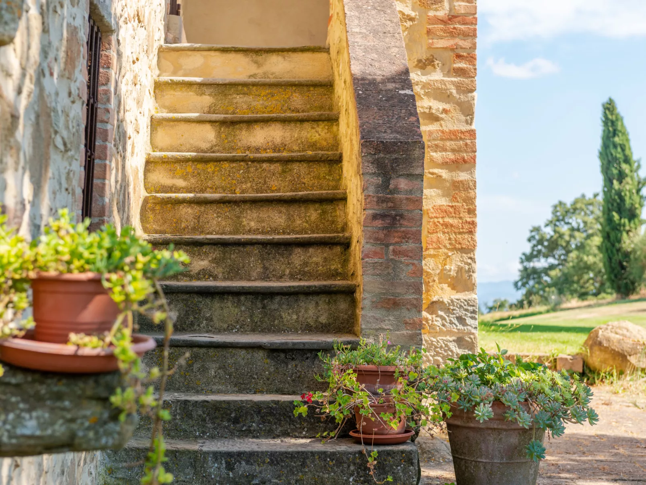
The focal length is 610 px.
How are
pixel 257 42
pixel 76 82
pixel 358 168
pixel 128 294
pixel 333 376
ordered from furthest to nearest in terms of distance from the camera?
pixel 257 42
pixel 358 168
pixel 333 376
pixel 76 82
pixel 128 294

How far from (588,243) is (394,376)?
25.8 m

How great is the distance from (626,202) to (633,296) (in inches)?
126

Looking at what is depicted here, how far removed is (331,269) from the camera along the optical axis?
3465 millimetres

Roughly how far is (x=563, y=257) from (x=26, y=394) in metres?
29.5

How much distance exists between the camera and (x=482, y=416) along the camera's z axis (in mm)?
2602

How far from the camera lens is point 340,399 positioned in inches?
101

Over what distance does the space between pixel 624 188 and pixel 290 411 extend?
1949 cm

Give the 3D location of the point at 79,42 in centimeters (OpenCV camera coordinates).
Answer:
(-89, -73, 223)

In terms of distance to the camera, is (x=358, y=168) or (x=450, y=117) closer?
(x=358, y=168)

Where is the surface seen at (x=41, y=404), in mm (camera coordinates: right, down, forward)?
(-550, 316, 1190)

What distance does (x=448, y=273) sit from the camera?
4086 millimetres

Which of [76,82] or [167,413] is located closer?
[167,413]

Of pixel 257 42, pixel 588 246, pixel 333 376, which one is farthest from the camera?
pixel 588 246

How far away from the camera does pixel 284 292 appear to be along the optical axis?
3.18 metres

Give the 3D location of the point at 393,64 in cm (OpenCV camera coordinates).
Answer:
(39, -100, 343)

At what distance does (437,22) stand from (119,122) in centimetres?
232

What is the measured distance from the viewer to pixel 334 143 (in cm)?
408

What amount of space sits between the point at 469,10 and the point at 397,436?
3.00 meters

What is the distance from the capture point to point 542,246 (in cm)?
2875

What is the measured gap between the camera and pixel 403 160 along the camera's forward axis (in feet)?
9.55

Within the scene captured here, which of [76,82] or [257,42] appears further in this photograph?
[257,42]

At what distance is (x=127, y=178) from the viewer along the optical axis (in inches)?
131
